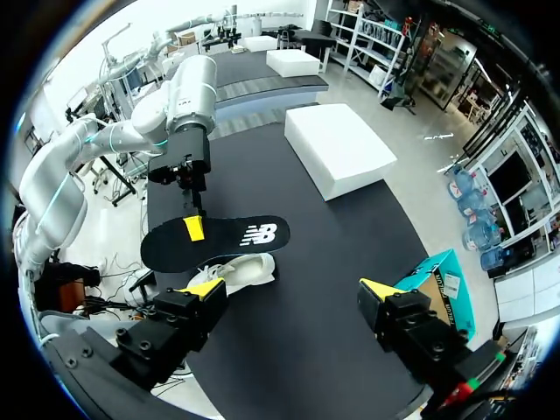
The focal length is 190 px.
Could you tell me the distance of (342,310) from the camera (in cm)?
50.8

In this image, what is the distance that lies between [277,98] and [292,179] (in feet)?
2.488

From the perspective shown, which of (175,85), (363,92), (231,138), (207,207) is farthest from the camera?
(363,92)

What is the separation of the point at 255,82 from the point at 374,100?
2.471 m

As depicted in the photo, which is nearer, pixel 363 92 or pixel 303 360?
pixel 303 360

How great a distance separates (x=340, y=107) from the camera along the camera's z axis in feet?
2.317

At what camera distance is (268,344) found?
0.447 m

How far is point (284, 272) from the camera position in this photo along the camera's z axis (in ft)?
1.789

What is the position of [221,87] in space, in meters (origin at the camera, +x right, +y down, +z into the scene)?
(-0.499, -0.898, 0.984)

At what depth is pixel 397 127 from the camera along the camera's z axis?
2227mm

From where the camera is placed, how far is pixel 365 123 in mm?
671

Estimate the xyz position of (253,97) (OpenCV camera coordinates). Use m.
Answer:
(-0.253, -0.749, 0.976)

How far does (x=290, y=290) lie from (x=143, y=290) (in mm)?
994

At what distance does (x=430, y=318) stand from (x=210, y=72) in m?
0.454

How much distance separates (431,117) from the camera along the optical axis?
2.673 meters

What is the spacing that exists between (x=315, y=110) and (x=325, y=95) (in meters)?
2.226

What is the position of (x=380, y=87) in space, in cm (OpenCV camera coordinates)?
(159.8, -235.8, 248.6)

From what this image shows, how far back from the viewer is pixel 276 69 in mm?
1112

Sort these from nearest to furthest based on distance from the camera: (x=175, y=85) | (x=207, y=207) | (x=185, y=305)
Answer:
(x=185, y=305) < (x=175, y=85) < (x=207, y=207)

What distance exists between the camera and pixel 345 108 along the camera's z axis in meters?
0.707

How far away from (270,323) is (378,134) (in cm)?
243.1

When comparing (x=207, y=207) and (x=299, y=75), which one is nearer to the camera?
(x=207, y=207)

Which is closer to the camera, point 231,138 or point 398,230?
point 398,230
